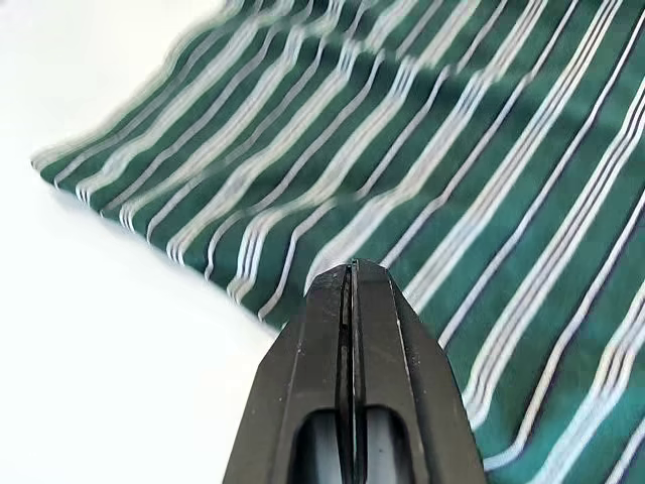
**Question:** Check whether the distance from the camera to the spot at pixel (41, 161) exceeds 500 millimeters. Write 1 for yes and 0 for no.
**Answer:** 0

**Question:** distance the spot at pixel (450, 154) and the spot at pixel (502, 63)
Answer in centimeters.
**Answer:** Somewhere around 9.1 centimeters.

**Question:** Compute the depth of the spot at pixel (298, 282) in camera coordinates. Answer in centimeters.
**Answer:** Around 15.6 centimeters.

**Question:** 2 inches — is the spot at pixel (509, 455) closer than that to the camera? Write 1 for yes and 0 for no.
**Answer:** 0

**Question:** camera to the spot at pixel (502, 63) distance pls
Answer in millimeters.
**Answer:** Roughly 212 millimeters from the viewpoint.

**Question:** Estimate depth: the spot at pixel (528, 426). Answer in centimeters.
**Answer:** Approximately 12.7 centimeters.

